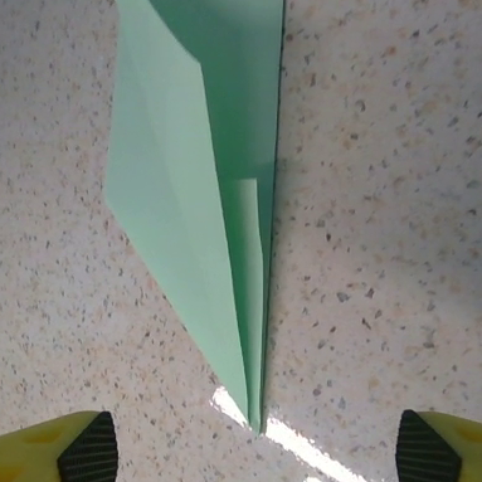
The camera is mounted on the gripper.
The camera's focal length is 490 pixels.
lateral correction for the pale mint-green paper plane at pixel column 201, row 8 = left
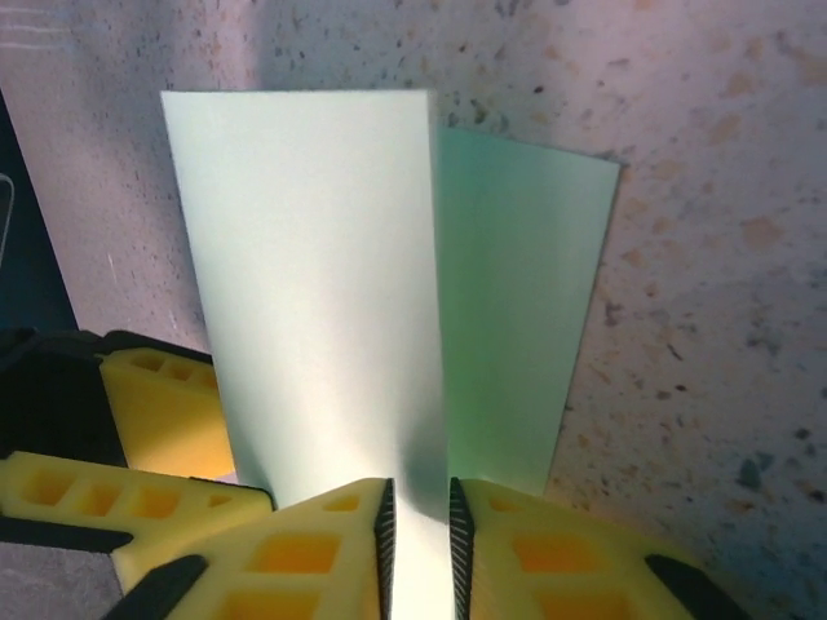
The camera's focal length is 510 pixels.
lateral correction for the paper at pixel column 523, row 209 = right
